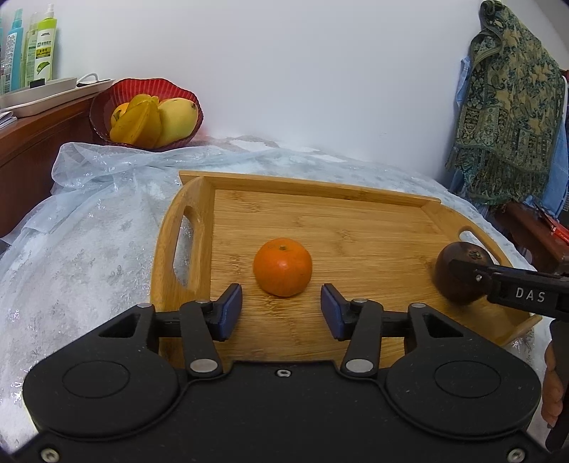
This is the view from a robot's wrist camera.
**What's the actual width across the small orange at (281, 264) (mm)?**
40 millimeters.

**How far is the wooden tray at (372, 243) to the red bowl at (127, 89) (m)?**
0.516 meters.

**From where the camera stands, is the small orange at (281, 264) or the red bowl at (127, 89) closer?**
The small orange.

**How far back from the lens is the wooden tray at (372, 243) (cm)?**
26.2 centimeters.

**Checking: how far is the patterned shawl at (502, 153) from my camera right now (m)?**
0.556 meters.

